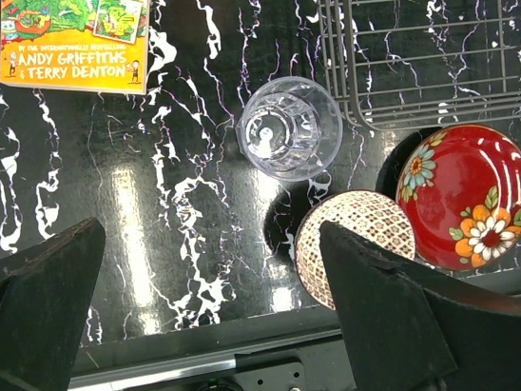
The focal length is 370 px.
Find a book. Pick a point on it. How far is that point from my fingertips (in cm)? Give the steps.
Where the fingertips would meet: pixel (213, 224), depth ≈ 14.9 cm
Book: pixel (76, 1), depth ≈ 33.5 cm
Forward = object depth − fingertip depth = 33.5 − 14.9 = 18.6 cm
Right of the fingertips ≈ -12.7 cm
Down from the fingertips ≈ -17.9 cm
Straight-line distance = √(forward² + right² + down²) = √(18.6² + (-12.7)² + (-17.9)²) = 28.8 cm
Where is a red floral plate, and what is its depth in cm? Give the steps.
Pixel: (458, 191)
Opposite edges: (458, 126), (458, 269)
Size in the image = 269 − 126 = 143 px
True size ≈ 15.5 cm
Depth = focal length × true size ÷ size in the image = 370 × 15.5 ÷ 143 = 40.1 cm
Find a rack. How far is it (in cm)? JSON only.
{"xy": [420, 23], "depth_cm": 39.3}
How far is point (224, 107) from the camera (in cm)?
37.9
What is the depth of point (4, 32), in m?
0.332
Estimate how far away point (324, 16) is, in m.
0.383
